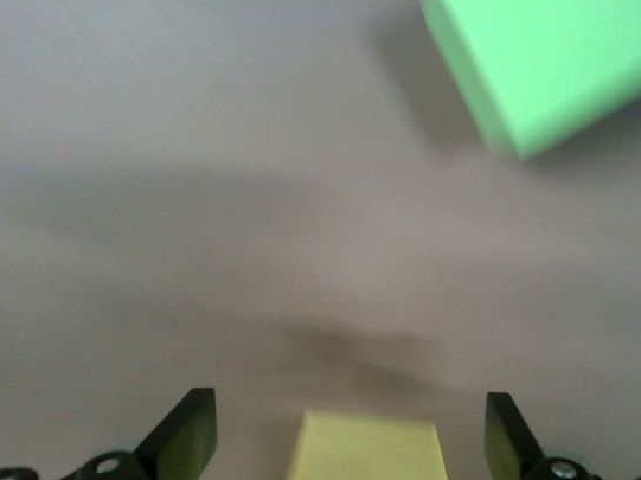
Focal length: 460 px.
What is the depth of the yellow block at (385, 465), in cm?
18.8
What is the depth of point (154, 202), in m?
0.20
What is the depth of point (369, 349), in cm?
21.6
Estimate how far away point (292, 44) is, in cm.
18.8
